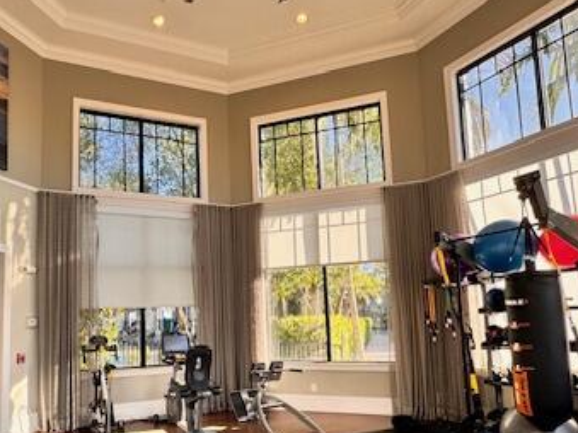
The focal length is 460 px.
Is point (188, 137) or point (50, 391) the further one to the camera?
point (188, 137)

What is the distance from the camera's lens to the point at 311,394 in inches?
265

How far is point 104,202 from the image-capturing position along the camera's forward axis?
21.0 feet

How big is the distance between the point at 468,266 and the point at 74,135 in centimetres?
540

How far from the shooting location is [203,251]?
22.8ft

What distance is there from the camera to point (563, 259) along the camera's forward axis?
4.76m

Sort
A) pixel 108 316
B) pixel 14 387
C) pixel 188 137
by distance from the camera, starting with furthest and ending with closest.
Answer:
pixel 188 137 → pixel 108 316 → pixel 14 387

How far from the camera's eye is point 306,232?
23.7ft

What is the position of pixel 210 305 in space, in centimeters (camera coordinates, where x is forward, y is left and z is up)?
(675, 122, -138)

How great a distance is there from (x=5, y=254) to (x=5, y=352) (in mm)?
1199

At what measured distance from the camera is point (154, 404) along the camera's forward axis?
618 cm

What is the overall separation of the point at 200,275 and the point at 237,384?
1759 mm

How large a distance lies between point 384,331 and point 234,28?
15.9 ft

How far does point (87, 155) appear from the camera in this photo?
6.56 meters

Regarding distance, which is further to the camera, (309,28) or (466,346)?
(309,28)

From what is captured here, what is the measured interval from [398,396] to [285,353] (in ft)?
5.62

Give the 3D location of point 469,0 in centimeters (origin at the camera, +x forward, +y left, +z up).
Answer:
(665, -216, 262)

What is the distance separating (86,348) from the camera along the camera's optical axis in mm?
5348

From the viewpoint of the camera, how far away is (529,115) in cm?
603

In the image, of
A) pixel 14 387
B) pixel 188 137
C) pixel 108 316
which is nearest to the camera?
pixel 14 387

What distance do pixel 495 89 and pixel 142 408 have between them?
248 inches

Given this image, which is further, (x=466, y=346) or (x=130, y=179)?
(x=130, y=179)

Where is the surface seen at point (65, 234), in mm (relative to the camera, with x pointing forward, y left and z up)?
(5858, 3046, -246)
